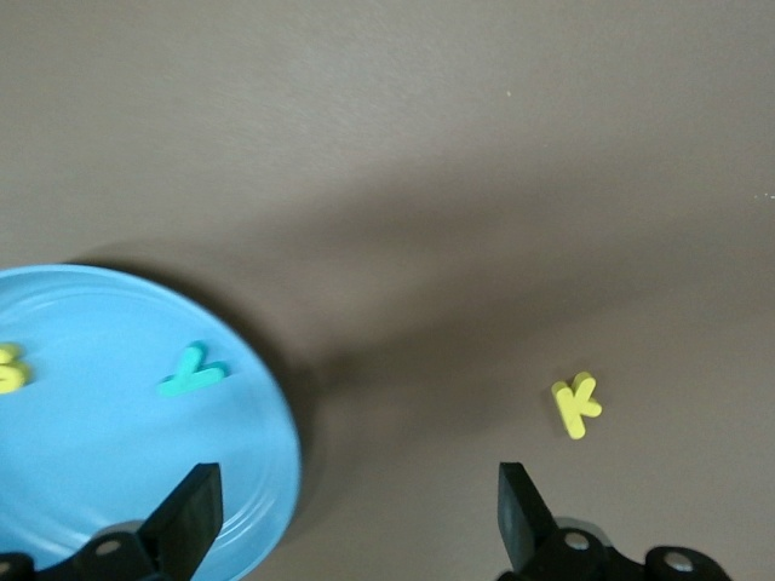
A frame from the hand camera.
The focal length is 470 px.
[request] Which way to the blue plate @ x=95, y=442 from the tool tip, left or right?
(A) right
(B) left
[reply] (B) left
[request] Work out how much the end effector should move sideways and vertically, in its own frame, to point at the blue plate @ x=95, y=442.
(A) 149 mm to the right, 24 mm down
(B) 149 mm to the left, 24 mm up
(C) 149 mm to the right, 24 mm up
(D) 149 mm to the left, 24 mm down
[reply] (D) 149 mm to the left, 24 mm down
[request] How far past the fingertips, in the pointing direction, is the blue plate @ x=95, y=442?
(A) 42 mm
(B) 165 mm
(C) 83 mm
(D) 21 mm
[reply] (C) 83 mm
